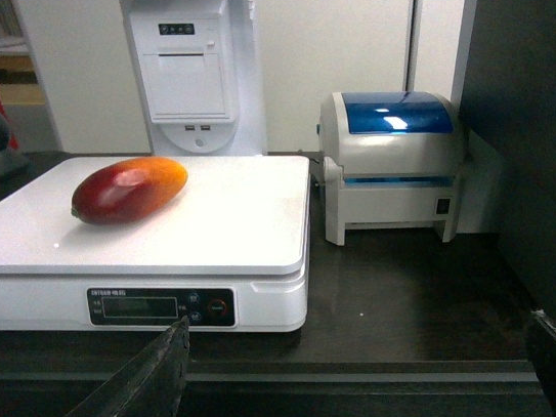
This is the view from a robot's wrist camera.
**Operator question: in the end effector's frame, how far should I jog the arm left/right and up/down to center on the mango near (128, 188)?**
Left by 19.0cm / down by 8.4cm

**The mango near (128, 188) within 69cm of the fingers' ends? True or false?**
True

